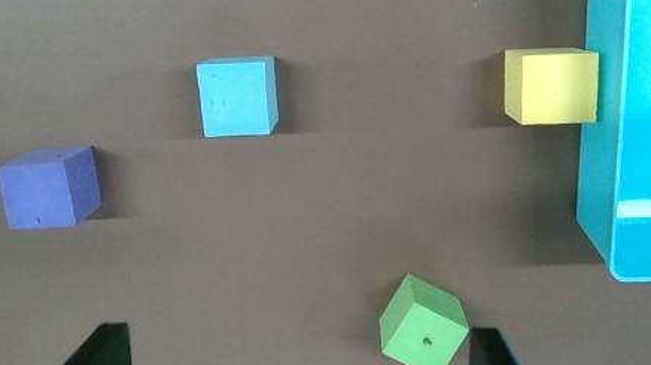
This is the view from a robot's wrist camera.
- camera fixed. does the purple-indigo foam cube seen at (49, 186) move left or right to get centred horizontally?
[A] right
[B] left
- A
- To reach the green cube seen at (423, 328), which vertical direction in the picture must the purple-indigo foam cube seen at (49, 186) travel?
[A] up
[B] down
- B
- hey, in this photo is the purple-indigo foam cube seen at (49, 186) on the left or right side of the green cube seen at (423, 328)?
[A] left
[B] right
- A
